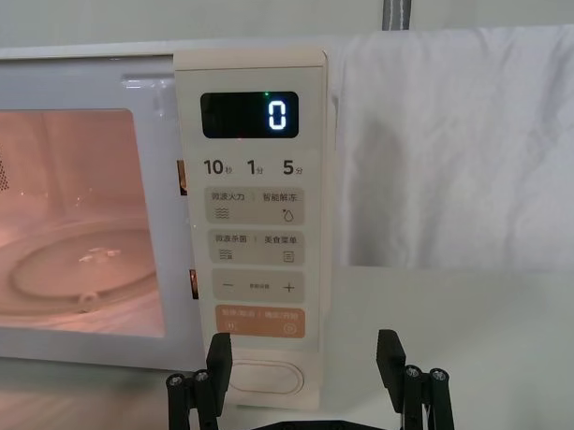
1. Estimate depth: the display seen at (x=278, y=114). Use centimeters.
It's 19.6 cm away.
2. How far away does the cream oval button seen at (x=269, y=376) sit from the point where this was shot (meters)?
The camera is 0.255 m from the cream oval button seen at (x=269, y=376).
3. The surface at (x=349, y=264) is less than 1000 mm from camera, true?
yes
